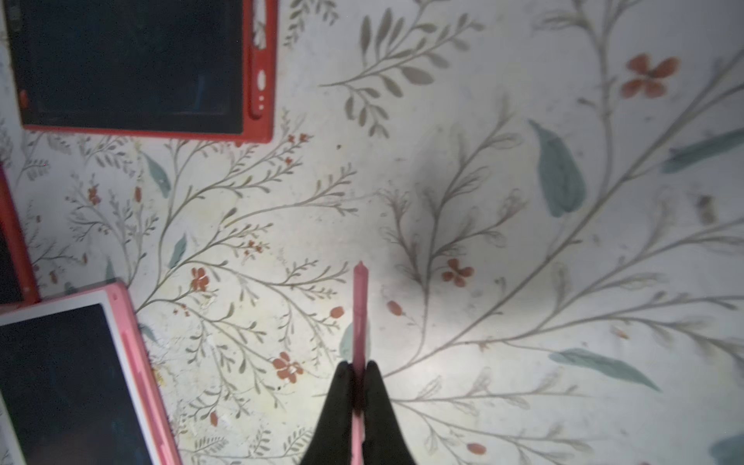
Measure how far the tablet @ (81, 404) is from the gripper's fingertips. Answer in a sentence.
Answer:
I estimate 29.5 centimeters.
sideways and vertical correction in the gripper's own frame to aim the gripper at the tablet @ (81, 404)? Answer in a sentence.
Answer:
It's 24.6 centimeters left and 14.4 centimeters down in the gripper's frame.
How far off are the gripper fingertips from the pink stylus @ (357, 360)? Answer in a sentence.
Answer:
The pink stylus @ (357, 360) is 1.0 centimeters away.
